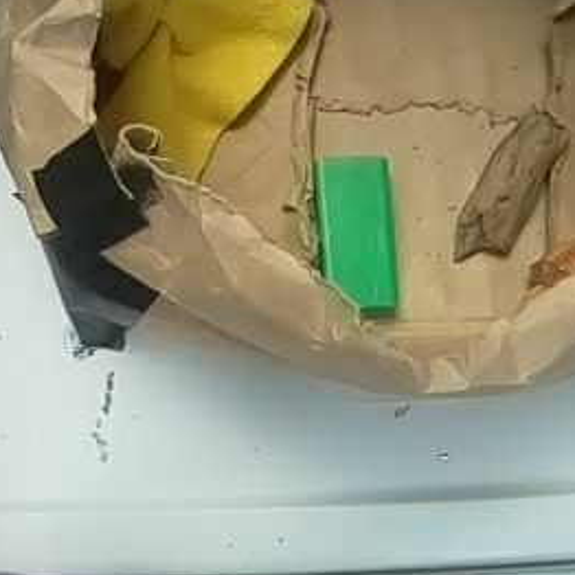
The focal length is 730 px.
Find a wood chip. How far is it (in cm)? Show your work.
Location: (510, 187)
Edges: (470, 258), (549, 114)
Size in pixels = √((549 - 470)² + (258 - 114)²) = 164 px
Real size ≈ 6.3 cm
Depth = focal length × real size / size in pixels = 730 × 6.3 / 164 = 28.0 cm
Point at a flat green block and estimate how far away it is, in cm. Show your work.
Location: (356, 233)
Edges: (319, 239), (396, 235)
Size in pixels = √((396 - 319)² + (239 - 235)²) = 77 px
Real size ≈ 3.0 cm
Depth = focal length × real size / size in pixels = 730 × 3.0 / 77 = 28.4 cm
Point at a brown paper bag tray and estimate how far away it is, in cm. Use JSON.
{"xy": [60, 75], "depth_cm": 18.2}
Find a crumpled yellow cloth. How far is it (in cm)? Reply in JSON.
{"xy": [194, 25], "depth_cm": 27.9}
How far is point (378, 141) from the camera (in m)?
0.296
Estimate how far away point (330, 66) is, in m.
0.298
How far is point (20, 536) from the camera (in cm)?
28.9
